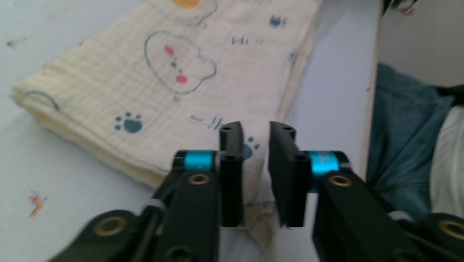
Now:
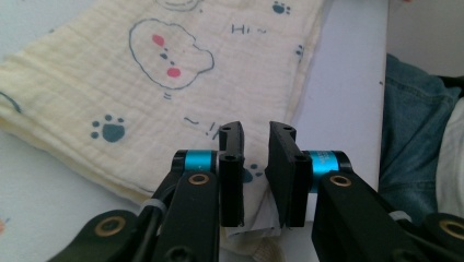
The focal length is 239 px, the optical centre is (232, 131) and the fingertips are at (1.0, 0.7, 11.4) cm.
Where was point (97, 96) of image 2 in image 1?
[119, 97]
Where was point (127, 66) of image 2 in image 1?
[143, 71]
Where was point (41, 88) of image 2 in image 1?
[74, 90]
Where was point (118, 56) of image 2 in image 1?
[135, 63]
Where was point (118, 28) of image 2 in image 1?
[135, 40]
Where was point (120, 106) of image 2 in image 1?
[138, 105]
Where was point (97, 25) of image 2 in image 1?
[118, 37]
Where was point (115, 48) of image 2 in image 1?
[133, 57]
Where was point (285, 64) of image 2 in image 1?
[278, 71]
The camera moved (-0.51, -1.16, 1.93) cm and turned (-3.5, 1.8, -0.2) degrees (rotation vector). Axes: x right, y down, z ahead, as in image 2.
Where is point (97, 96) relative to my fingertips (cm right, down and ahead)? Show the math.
In image 1: (119, 97)
Lens distortion: small
Without the rotation = (119, 97) rotated by (3.5, -1.8, 0.2) degrees = (109, 81)
Shift in y = 81 - 96 = -15 px
Pixels from centre = 81 - 131 = -50 px
Depth = (focal length × move down - pixels from centre × move ahead) / shift = (239 × (-1.16) - (-50) × 1.93) / (-15) = (-277.24 - (-96.5)) / (-15) = -180.74 / (-15) = 12.0 cm
Right of the camera = (x - centre x) × depth / focal length = (97 - 232) × 12.0 / 239 = -6.8 cm
Down from the camera = (y - centre y) × depth / focal length = (96 - 131) × 12.0 / 239 = -1.8 cm
Offset = (right, down, depth) - fingertips = (-6.8, -1.8, 12.0) - (1.0, 0.7, 11.4) = (-7.8, -2.5, 0.6) cm
Between the fingers? no
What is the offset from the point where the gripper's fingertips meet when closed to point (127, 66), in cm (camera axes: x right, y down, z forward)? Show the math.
In image 1: (143, 71)
Lens distortion: small, but the shift is too small to rely on once the turn is undone
Depth by eye ≈ 13.6 cm
Right of the camera = (x - centre x) × depth / focal length = (127 - 232) × 13.6 / 239 = -6.0 cm
Down from the camera = (y - centre y) × depth / focal length = (66 - 131) × 13.6 / 239 = -3.7 cm
Offset = (right, down, depth) - fingertips = (-6.0, -3.7, 13.6) - (1.0, 0.7, 11.4) = (-7.0, -4.4, 2.2) cm
Between the fingers? no
